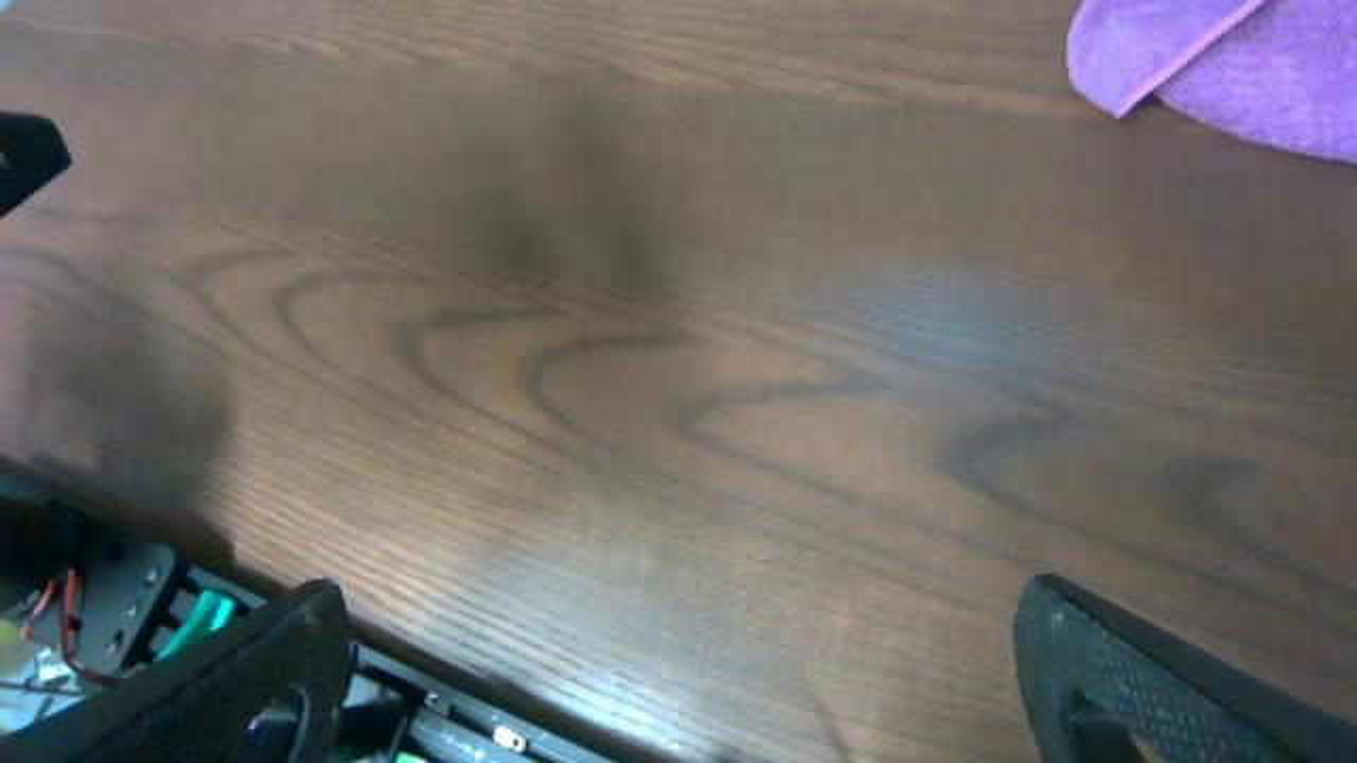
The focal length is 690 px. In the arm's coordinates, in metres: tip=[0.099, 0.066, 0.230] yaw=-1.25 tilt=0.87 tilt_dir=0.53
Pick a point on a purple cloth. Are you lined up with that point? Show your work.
Purple cloth: pixel (1245, 62)
Where the gripper would land if it went straight down: (805, 669)
Error right in the picture ≈ 0.236 m
Error up in the picture ≈ 0.272 m
Picture right, in the arm's axes = (cos(yaw), sin(yaw)) = (cos(-1.25), sin(-1.25)) = (0.315, -0.949)
Picture up, in the arm's axes = (-sin(yaw), cos(yaw)) = (0.949, 0.315)
Move = error right * picture right + error up * picture up = 0.236 * (0.315, -0.949) + 0.272 * (0.949, 0.315) = (0.332, -0.138) m
Target = tip + move = (0.099, 0.066) + (0.332, -0.138) = (0.431, -0.072) m
Distance to move = sqrt(0.332^2 + (-0.138)^2) = 0.360 m
Lined up (within 0.02 m)? 0.360 >= 0.02, so no
